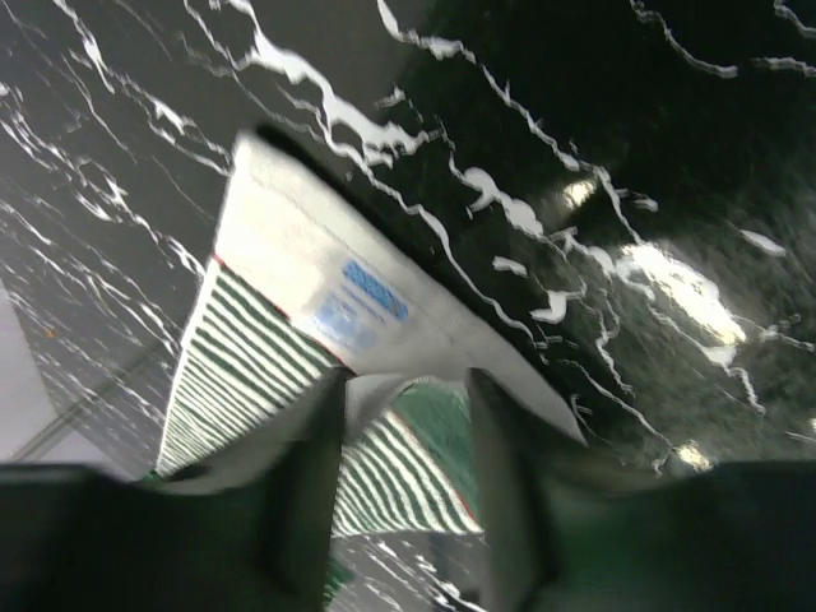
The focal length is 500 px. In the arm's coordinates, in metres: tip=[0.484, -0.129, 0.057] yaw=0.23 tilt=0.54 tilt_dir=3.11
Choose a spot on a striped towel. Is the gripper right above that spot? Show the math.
Striped towel: pixel (247, 364)
Where the gripper would land: (473, 290)
Error right in the picture: about -0.140 m
Error up in the picture: about -0.113 m
Picture right, in the arm's axes = (cos(yaw), sin(yaw)) = (cos(0.23), sin(0.23)) = (0.974, 0.228)
Picture up, in the arm's axes = (-sin(yaw), cos(yaw)) = (-0.228, 0.974)
Move = error right * picture right + error up * picture up = -0.140 * (0.974, 0.228) + (-0.113) * (-0.228, 0.974) = (-0.111, -0.142) m
Target = tip + move = (0.484, -0.129) + (-0.111, -0.142) = (0.373, -0.271) m
Distance to move = sqrt((-0.111)^2 + (-0.142)^2) = 0.180 m
Lined up (within 0.02 m)? 0.180 >= 0.02, so no
